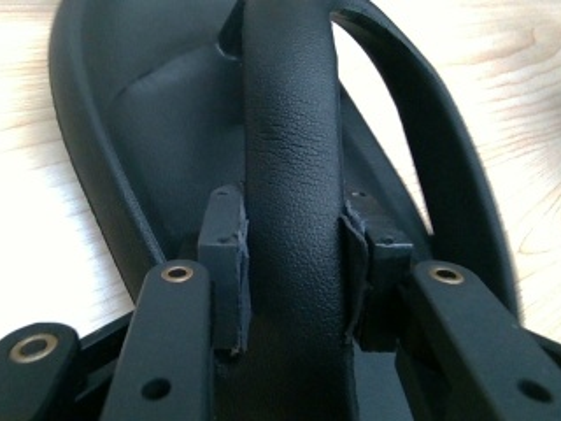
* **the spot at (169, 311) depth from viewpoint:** 2.4 in
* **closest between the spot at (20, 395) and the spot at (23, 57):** The spot at (20, 395)
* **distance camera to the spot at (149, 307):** 2.4 in
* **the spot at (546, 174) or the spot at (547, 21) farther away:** The spot at (547, 21)
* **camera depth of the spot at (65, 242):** 4.7 in
